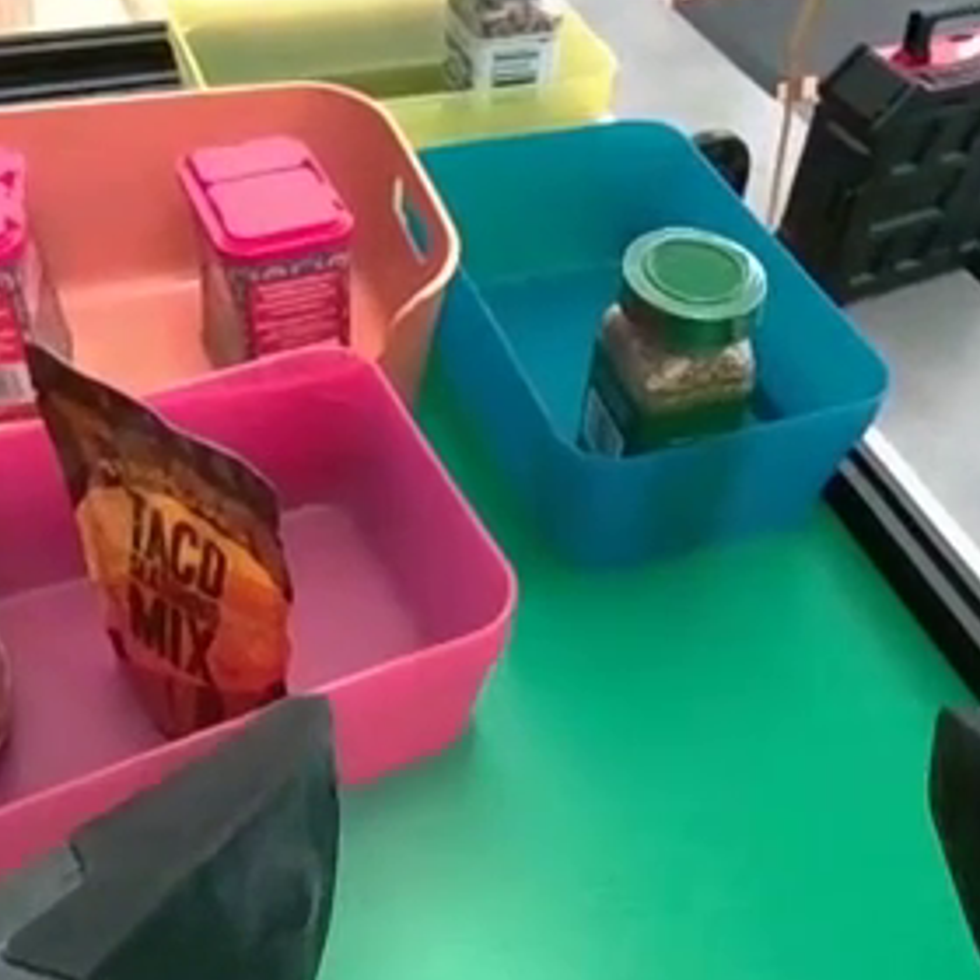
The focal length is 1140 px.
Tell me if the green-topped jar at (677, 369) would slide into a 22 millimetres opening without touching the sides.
no
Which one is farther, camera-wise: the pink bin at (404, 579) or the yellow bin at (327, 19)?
My answer is the yellow bin.
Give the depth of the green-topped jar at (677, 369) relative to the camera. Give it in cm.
It's roughly 35.6 centimetres from the lens.
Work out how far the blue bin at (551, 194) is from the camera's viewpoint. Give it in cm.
49.9 centimetres or so.
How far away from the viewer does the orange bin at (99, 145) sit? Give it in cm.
It's 44.0 centimetres away.
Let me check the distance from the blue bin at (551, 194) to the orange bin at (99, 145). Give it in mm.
It comes to 186 millimetres.
